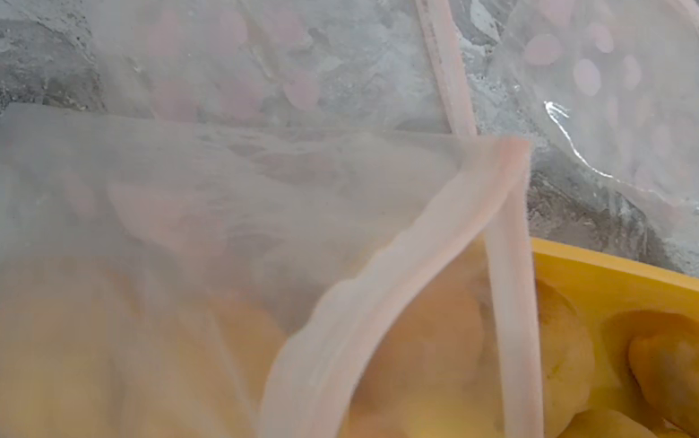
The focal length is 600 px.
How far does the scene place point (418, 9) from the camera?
15.84 inches

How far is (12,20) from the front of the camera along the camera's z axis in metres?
0.271

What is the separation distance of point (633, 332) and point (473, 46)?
0.216 meters

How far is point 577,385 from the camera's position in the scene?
33.4 cm

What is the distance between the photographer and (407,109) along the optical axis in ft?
1.253

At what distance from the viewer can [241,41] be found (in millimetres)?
331

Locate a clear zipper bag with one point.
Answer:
(111, 230)

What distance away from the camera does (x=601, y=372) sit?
43.4 centimetres

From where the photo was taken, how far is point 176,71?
309 millimetres

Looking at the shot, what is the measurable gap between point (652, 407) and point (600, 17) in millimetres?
279

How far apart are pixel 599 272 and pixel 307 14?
22.1 cm

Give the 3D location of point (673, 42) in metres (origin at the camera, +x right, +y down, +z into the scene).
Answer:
(0.284, -0.147, 0.546)

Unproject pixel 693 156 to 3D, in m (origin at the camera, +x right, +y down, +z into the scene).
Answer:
(0.283, -0.050, 0.521)

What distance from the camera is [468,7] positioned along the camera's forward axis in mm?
425

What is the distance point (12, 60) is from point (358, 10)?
203mm

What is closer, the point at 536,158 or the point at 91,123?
the point at 91,123
